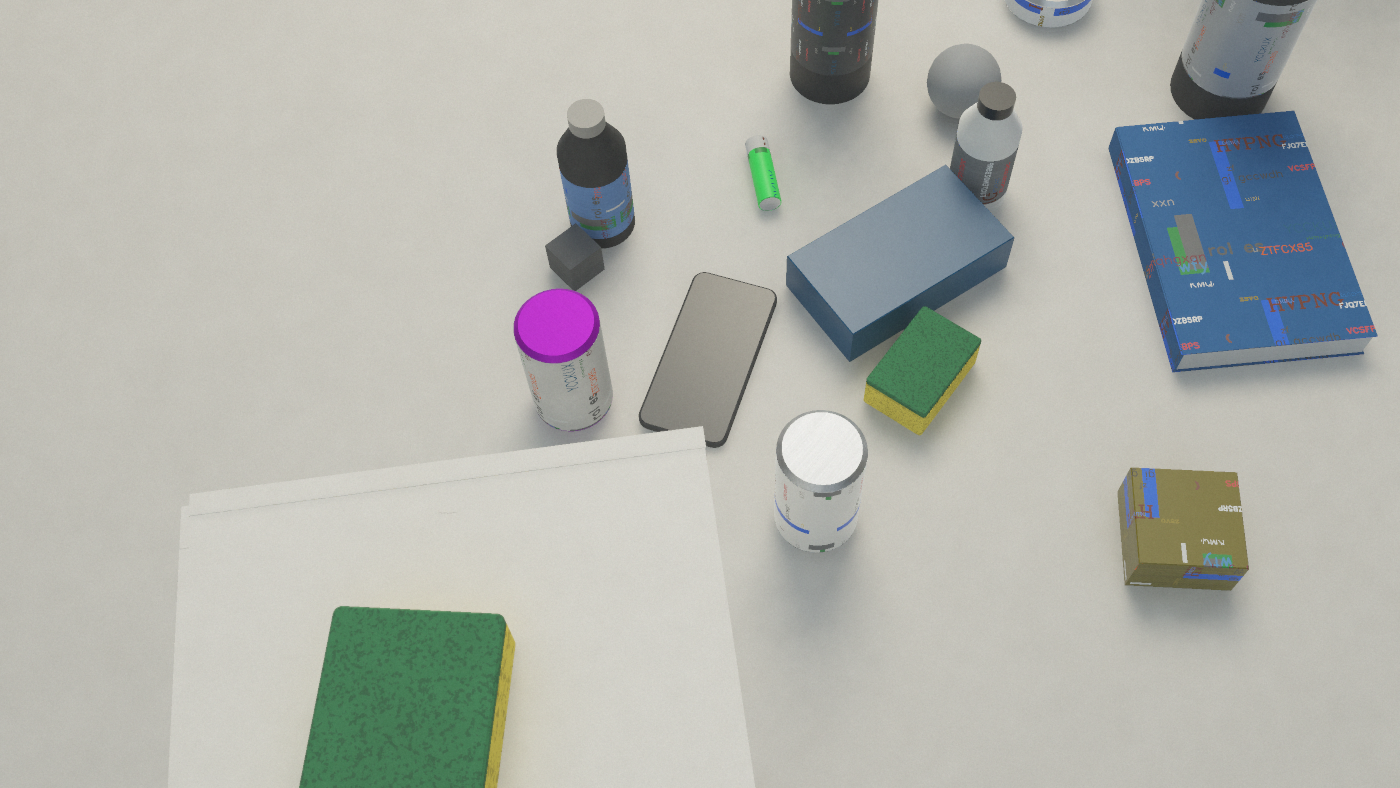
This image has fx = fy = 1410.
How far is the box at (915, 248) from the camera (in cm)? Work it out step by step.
Physical size: about 17.6 cm
Opposite edges: (810, 313), (985, 207)
Size in pixels = sqrt((985 - 810)^2 + (313 - 207)^2) = 205 px
Depth = focal length * physical size / size in pixels = 1410 * 17.6 / 205 = 121.1 cm
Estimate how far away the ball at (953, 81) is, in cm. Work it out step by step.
Physical size: about 6.4 cm
Opposite edges: (932, 101), (987, 52)
Size in pixels = sqrt((987 - 932)^2 + (101 - 52)^2) = 74 px
Depth = focal length * physical size / size in pixels = 1410 * 6.4 / 74 = 121.9 cm
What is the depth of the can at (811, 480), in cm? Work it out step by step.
Physical size: about 6.3 cm
Opposite edges: (775, 479), (863, 483)
Size in pixels = sqrt((863 - 775)^2 + (483 - 479)^2) = 88 px
Depth = focal length * physical size / size in pixels = 1410 * 6.3 / 88 = 100.9 cm
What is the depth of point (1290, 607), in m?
1.070
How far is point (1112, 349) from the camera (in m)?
1.181
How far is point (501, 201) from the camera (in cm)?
127.5
